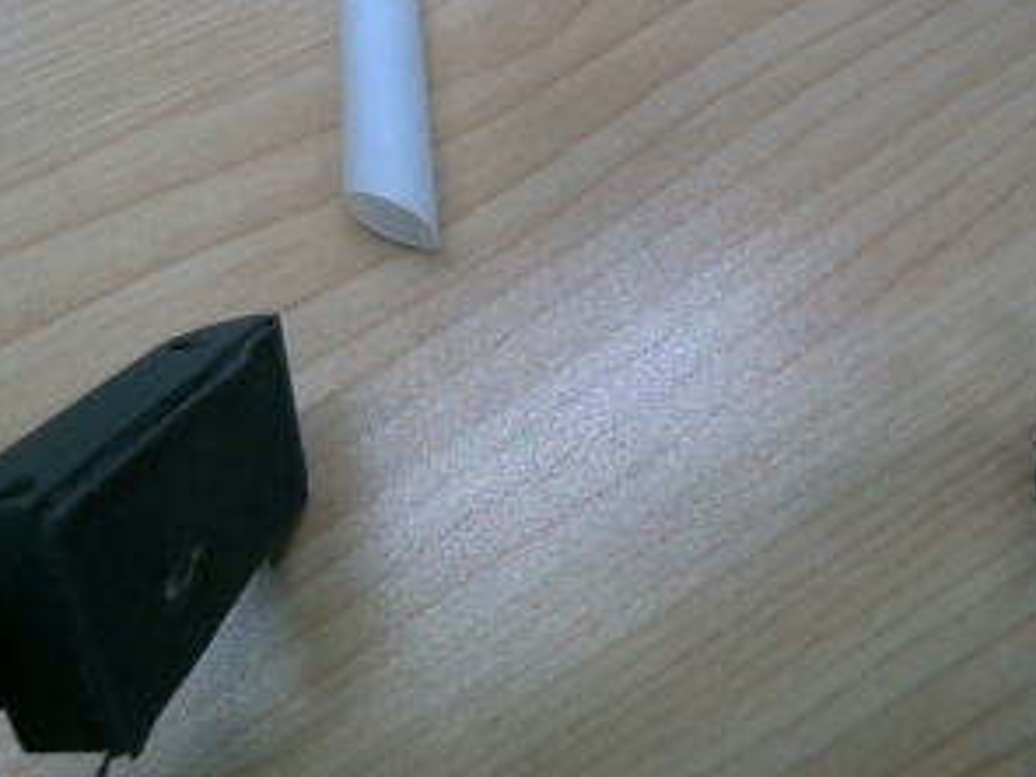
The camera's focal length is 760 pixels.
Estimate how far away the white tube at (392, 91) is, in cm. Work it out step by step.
Physical span: about 1.2 cm
Edge pixels: (343, 96), (426, 89)
Span in pixels = sqrt((426 - 343)^2 + (96 - 89)^2) = 83 px
Depth = focal length * physical span / span in pixels = 760 * 1.2 / 83 = 11.0 cm
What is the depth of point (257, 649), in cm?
8.8
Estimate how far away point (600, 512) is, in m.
0.095
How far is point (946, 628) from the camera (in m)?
0.090
